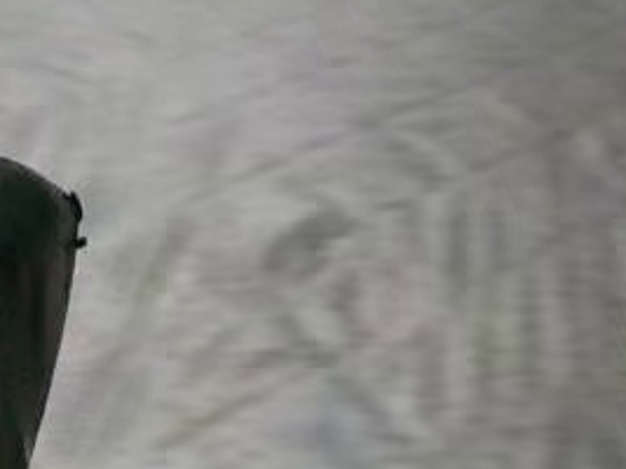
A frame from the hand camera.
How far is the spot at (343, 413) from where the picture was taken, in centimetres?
55.2 centimetres
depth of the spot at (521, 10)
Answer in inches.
35.3 inches
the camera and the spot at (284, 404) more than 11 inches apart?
Yes
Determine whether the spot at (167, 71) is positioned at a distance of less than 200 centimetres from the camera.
Yes
